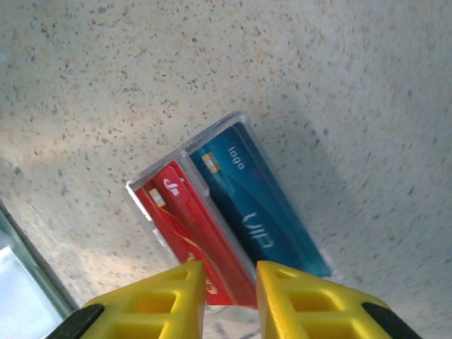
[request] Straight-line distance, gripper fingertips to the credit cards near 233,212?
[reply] approximately 1.7 inches
